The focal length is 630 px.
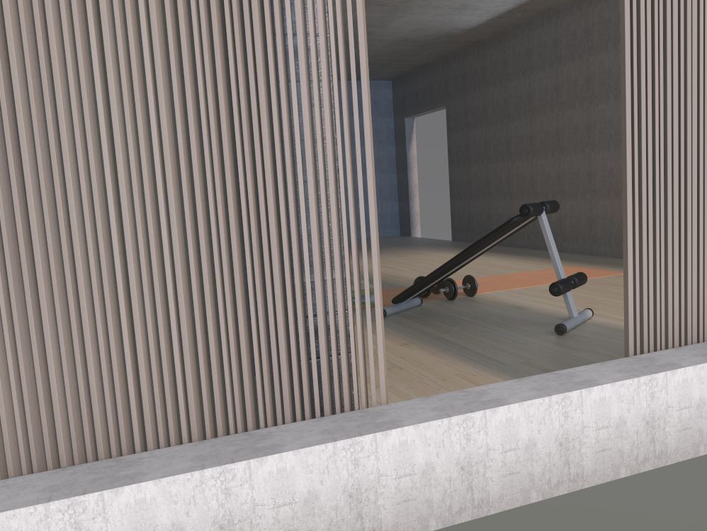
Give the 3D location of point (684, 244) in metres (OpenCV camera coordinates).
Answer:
(1.20, -0.08, 2.27)

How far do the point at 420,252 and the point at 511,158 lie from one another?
1685 millimetres

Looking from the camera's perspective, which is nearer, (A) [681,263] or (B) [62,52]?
(B) [62,52]

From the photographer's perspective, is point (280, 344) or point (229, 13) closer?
point (229, 13)

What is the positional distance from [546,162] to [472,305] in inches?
140

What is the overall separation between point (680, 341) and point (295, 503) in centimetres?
155

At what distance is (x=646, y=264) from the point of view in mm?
2186

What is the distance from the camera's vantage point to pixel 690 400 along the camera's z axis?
6.68ft

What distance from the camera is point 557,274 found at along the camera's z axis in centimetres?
373

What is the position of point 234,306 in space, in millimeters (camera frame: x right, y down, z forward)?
(-325, 113, 1722)

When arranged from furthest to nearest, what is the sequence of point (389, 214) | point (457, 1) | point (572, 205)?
point (389, 214) → point (572, 205) → point (457, 1)

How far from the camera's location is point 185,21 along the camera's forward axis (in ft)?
5.21

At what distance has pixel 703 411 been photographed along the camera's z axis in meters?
2.06

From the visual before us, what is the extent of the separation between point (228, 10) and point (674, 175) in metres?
1.60

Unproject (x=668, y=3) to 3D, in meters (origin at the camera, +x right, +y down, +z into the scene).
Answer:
(1.06, -0.88, 2.12)

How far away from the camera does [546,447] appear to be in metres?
1.84

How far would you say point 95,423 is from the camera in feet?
5.22

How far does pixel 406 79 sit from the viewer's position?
10641 mm

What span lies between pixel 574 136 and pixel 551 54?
102 cm

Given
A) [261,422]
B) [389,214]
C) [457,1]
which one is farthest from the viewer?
[389,214]

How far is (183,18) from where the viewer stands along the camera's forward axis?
1.57m

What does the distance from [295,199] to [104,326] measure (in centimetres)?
60

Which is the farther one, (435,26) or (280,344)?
(435,26)
